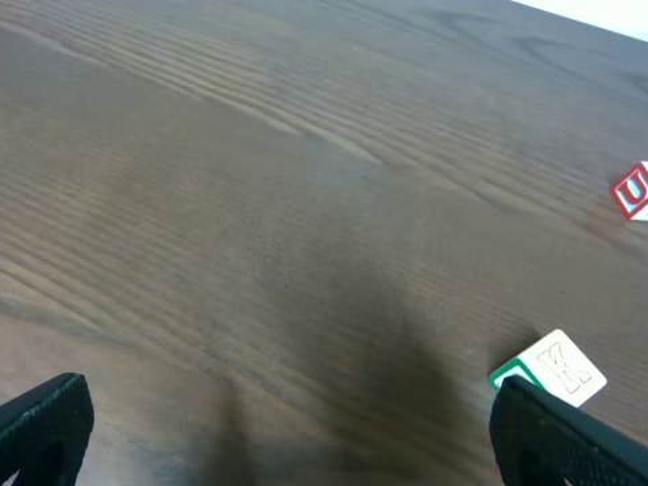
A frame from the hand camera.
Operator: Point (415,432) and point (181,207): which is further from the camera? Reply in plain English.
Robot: Point (181,207) is the more distant one.
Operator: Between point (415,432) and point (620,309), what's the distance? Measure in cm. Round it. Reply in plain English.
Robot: About 16 cm.
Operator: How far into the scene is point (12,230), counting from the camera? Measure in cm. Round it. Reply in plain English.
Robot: 22 cm, roughly.
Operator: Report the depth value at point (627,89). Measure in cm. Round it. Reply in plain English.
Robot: Close to 44 cm.
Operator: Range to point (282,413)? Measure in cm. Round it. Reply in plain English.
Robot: 20 cm.
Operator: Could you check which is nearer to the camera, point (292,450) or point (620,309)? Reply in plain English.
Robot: Going with point (292,450).
